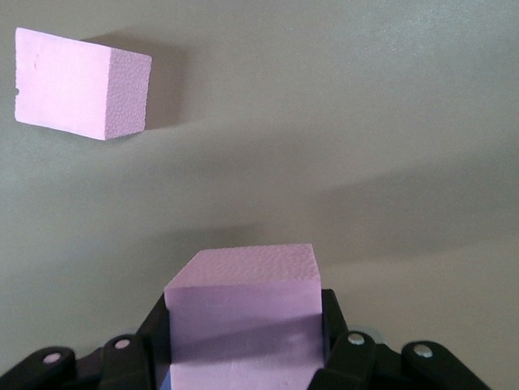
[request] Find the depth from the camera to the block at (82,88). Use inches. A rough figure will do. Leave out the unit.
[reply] 9
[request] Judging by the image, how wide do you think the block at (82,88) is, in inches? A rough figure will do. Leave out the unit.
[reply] 2
